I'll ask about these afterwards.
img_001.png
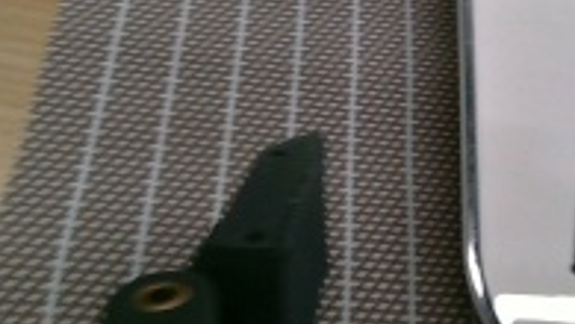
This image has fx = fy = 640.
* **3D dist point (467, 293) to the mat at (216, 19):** 8.1 centimetres
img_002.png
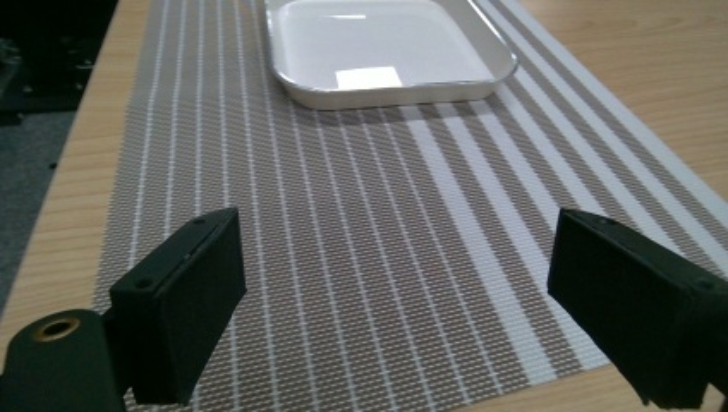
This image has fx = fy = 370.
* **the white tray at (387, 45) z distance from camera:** 26.5 centimetres
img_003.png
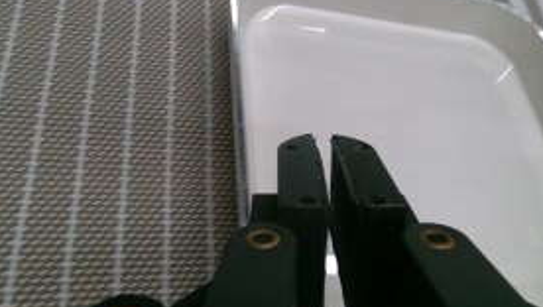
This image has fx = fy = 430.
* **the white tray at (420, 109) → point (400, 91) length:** 1.1 centimetres
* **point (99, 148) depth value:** 13.2 centimetres
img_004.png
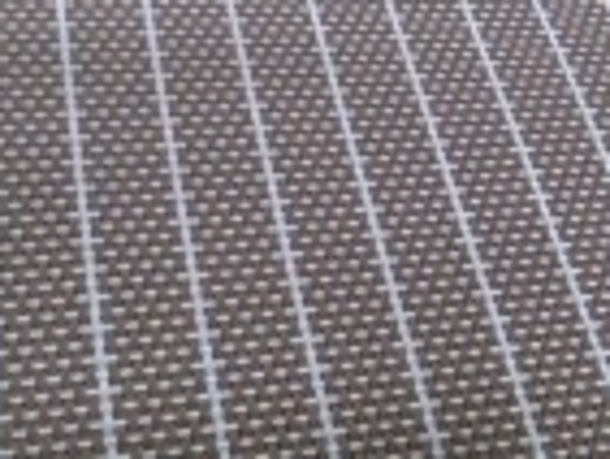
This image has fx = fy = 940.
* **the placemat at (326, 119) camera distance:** 13.5 centimetres
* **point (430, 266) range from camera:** 12.7 centimetres
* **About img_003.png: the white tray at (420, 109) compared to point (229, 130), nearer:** point (229, 130)
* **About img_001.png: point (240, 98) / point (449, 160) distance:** 4.7 centimetres
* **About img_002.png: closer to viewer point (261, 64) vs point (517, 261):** point (517, 261)
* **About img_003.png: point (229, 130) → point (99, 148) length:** 4.1 centimetres
